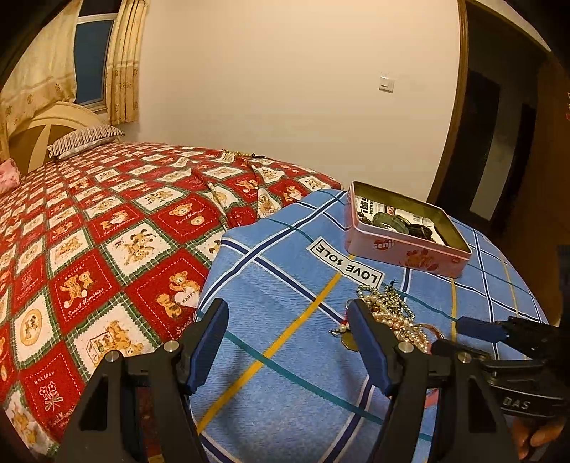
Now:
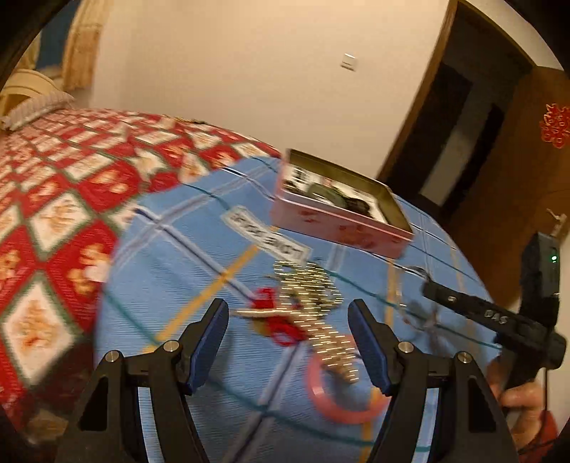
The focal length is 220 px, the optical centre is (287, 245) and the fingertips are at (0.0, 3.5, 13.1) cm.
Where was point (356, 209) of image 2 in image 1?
[419, 235]
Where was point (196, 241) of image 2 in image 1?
[288, 271]
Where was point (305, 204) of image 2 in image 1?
[377, 233]
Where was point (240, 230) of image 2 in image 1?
[324, 260]
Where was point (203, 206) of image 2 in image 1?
[286, 238]
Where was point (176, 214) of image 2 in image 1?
[265, 246]
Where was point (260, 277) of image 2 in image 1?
[347, 301]
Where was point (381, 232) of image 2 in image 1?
[442, 254]
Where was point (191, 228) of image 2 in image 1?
[281, 259]
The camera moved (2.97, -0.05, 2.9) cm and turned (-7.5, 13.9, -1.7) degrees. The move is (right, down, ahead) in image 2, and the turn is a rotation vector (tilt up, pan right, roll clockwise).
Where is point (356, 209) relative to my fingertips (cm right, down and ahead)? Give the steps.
In image 1: (419, 235)
Lens distortion: too large to triangulate
Estimated depth ≈ 31.2 cm
Right of the camera ≈ 10.3 cm
Down from the camera ≈ -5.3 cm
Offset = (right, down, depth) − fingertips = (10.3, -5.3, 31.2) − (0.0, 3.5, 13.1) = (10.3, -8.8, 18.1) cm
Between the fingers? no
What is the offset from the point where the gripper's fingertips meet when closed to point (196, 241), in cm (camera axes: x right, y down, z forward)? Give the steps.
In image 1: (288, 271)
Lens distortion: too large to triangulate
Estimated depth ≈ 18.3 cm
Right of the camera ≈ -8.0 cm
Down from the camera ≈ -0.3 cm
Offset = (right, down, depth) − fingertips = (-8.0, -0.3, 18.3) − (0.0, 3.5, 13.1) = (-8.0, -3.8, 5.2) cm
Between the fingers? no
